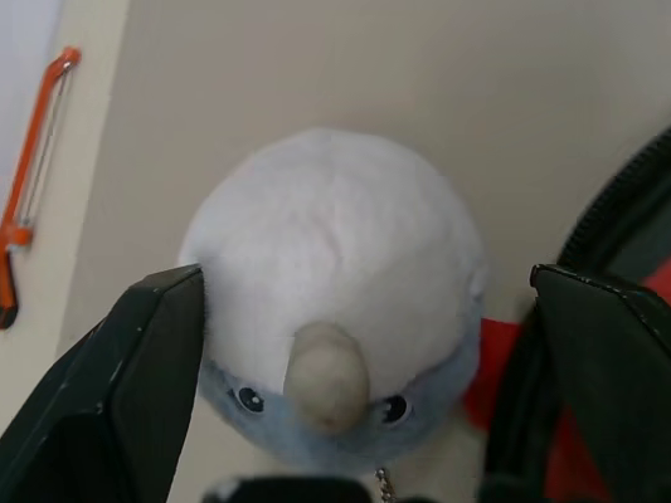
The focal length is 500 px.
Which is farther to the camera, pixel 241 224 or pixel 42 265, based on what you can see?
pixel 42 265

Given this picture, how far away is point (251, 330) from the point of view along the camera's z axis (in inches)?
3.68

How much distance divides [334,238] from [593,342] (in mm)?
47

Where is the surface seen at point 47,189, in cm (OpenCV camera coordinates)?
(-22.5, -4.9, 38.3)

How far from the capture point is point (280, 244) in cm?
9.3

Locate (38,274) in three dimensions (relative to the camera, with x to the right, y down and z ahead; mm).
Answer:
(-221, 17, 366)

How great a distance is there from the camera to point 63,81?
40.1cm

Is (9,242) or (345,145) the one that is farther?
(9,242)

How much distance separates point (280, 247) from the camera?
0.092 metres

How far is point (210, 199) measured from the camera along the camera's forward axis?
0.363ft

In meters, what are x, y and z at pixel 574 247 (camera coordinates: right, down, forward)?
(0.053, -0.001, 0.110)

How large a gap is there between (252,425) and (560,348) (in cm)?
6.0

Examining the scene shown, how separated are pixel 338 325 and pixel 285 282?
13 mm

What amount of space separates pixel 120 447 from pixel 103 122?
0.310 m

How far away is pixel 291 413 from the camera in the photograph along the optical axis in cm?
8.8

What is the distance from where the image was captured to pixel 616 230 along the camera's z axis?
105mm

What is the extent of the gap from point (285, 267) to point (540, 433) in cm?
6.3

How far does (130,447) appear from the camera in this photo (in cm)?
6.3

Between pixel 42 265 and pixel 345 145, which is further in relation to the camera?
pixel 42 265

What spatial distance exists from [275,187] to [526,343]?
2.44 inches

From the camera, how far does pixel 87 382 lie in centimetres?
6.2
